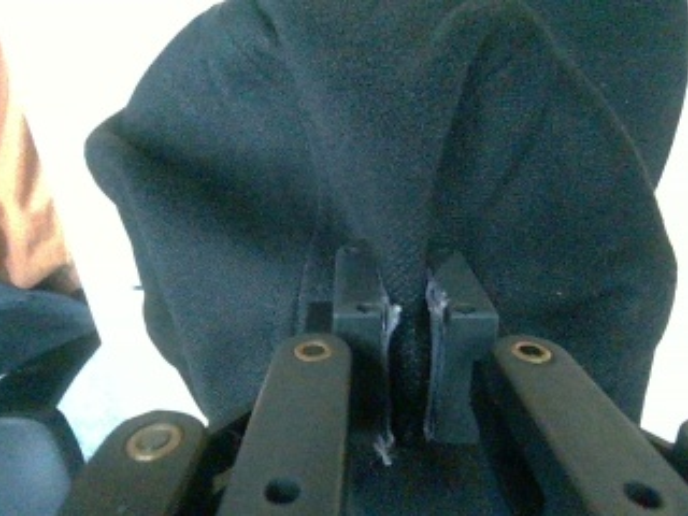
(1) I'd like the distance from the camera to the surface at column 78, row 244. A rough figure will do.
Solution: Estimated at 28 cm.
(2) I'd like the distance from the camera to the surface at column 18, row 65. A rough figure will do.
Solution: Estimated at 25 cm.
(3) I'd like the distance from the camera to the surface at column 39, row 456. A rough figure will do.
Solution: Estimated at 30 cm.
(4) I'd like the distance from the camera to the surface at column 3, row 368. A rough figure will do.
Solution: Estimated at 40 cm.
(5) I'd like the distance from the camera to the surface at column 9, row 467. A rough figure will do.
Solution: Estimated at 30 cm.
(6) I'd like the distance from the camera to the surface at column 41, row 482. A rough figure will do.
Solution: Estimated at 31 cm.
